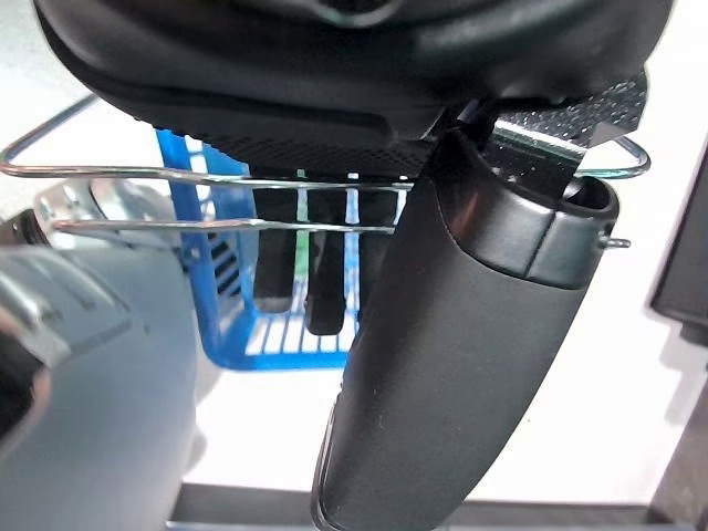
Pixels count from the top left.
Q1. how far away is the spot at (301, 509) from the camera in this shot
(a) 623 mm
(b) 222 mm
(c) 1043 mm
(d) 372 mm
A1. a

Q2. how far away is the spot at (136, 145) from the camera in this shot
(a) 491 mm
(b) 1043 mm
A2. a

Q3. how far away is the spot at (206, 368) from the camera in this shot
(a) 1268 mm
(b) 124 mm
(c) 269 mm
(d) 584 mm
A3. d

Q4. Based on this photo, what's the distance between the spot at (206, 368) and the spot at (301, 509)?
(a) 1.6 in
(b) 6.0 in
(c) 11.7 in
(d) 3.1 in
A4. c

